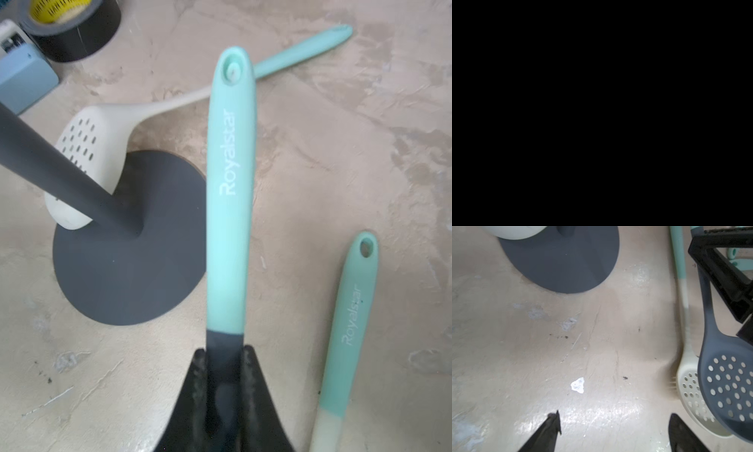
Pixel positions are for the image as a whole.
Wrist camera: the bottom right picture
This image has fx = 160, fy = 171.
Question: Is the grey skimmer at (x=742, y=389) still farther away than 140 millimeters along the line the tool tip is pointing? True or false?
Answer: false

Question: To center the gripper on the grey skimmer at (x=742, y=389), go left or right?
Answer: I'm going with right.

